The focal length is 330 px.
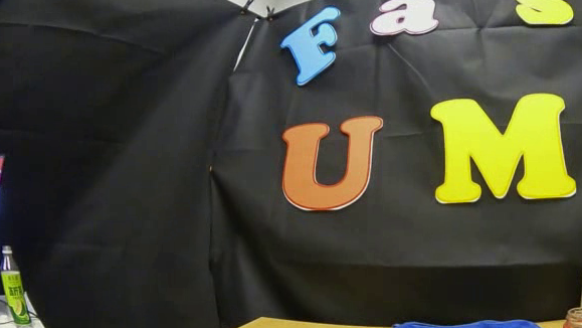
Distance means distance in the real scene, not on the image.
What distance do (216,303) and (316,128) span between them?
69.9 cm

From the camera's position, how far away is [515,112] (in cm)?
61.6

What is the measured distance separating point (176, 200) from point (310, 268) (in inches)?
19.26

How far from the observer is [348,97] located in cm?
93.3

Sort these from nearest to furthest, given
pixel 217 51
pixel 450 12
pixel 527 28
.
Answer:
pixel 527 28 < pixel 450 12 < pixel 217 51

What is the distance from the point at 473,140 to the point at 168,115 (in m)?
0.93

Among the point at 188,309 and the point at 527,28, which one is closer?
the point at 527,28

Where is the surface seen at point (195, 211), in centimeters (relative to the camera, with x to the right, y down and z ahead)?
(-32.2, 15.8, 100.7)

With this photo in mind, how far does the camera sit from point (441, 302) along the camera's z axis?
591mm

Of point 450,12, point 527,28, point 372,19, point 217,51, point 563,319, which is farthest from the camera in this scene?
point 217,51

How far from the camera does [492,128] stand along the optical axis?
0.64 m

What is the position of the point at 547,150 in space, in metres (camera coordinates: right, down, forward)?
(0.559, -0.060, 0.544)

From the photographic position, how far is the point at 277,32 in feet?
4.13

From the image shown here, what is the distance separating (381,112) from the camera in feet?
2.77

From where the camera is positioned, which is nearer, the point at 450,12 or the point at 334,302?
the point at 334,302

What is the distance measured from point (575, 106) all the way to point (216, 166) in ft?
3.55

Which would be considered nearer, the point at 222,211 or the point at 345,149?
the point at 345,149

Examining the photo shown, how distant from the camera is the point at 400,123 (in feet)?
2.61

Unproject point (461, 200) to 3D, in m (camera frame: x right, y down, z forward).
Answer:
(0.382, 0.089, 0.637)

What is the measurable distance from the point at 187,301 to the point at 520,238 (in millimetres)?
951

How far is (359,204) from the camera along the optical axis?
78.1 cm

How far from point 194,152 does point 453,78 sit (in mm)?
837

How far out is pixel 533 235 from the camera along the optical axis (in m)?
0.51
